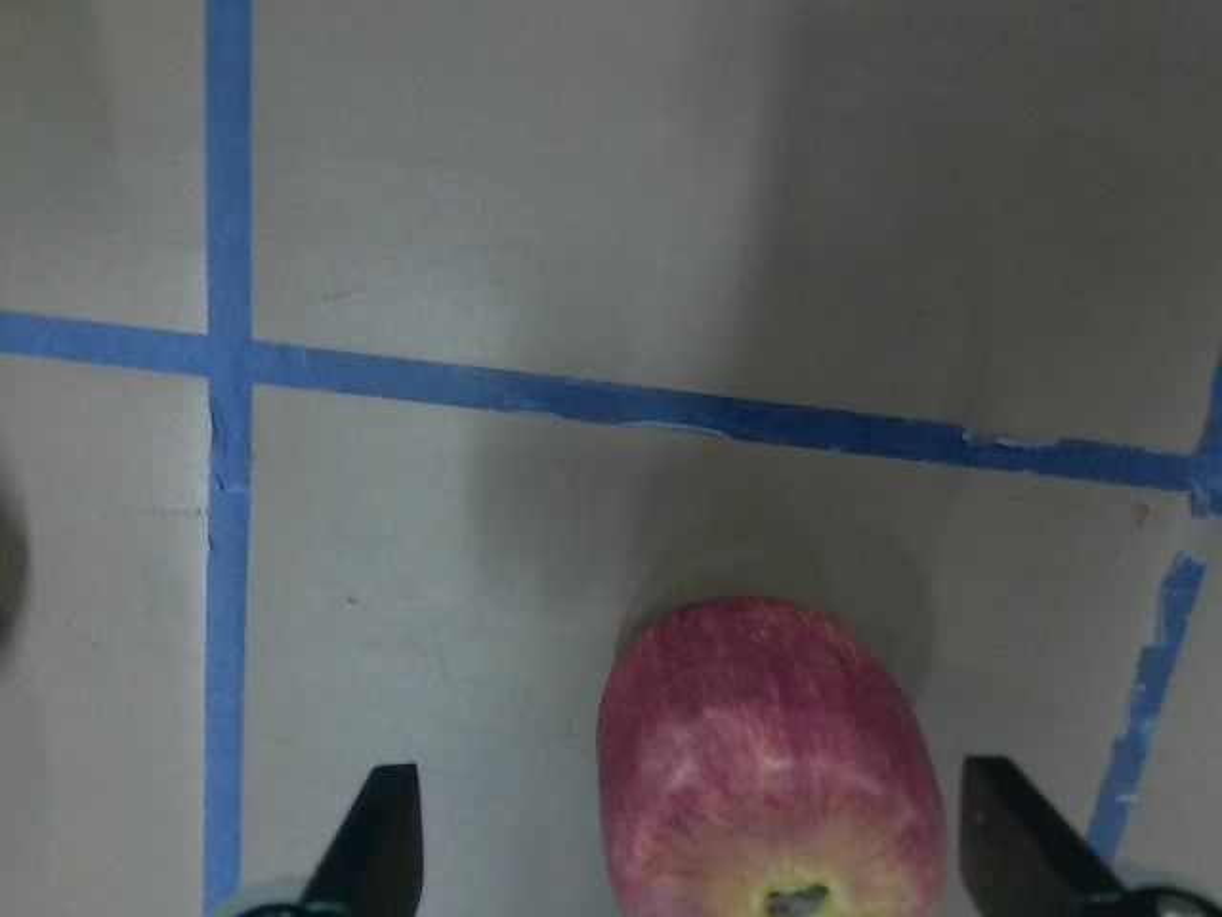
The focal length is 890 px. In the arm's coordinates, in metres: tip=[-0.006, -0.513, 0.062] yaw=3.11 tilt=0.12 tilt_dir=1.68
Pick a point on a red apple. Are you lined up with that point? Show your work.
Red apple: at (770, 788)
Going straight down, the gripper lands at: (677, 731)
Error right in the image ~ 0.016 m
Error up in the image ~ -0.006 m
Image right, in the arm's axes = (cos(yaw), sin(yaw)) = (cos(3.11), sin(3.11)) = (-1.000, 0.032)
Image up, in the arm's axes = (-sin(yaw), cos(yaw)) = (-0.032, -1.000)
Move = error right * image right + error up * image up = 0.016 * (-1.000, 0.032) + (-0.006) * (-0.032, -1.000) = (-0.016, 0.007) m
Target = tip + move = (-0.006, -0.513) + (-0.016, 0.007) = (-0.022, -0.506) m
Length of the move = sqrt((-0.016)**2 + 0.007**2) = 0.017 m
Lined up (within 0.02 m)? 0.017 < 0.02, so yes
